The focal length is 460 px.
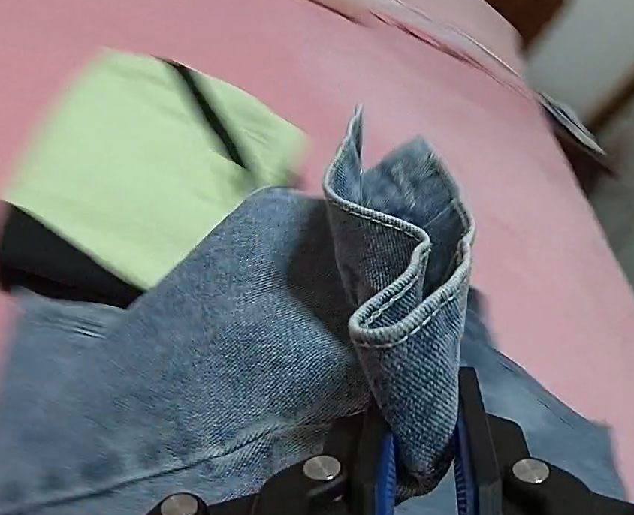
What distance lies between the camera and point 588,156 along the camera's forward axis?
1.602m

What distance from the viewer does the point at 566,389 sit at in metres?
0.560

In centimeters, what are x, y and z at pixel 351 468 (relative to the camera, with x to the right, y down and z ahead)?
(0.5, 3.8, 7.7)

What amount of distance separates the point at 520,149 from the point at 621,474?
0.830 m

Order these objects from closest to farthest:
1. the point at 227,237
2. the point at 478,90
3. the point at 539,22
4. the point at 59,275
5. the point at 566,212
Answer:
the point at 227,237, the point at 59,275, the point at 566,212, the point at 478,90, the point at 539,22

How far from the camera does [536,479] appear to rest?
6.4cm

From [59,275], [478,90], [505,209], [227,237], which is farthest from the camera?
[478,90]

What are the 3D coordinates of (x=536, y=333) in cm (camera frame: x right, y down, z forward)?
(31.6, 11.2, 61.4)

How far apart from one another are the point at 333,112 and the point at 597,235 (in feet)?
2.427

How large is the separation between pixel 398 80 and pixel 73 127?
755 mm

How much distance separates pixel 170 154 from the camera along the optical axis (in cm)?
44.1

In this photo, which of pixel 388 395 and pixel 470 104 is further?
pixel 470 104

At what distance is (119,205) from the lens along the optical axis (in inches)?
14.90

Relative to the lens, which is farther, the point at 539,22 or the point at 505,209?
the point at 539,22

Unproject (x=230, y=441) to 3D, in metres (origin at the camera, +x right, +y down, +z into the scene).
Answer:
(-0.028, 0.055, 0.132)

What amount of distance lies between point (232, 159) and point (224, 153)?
1.1 cm

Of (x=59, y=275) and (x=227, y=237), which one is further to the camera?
(x=59, y=275)

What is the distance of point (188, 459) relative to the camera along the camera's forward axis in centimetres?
13.2

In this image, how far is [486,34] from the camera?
134.0 centimetres

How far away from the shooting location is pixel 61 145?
37.7 centimetres

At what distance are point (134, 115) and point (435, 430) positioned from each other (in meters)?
0.455

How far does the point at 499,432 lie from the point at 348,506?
0.034 metres

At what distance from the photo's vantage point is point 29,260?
0.312 m
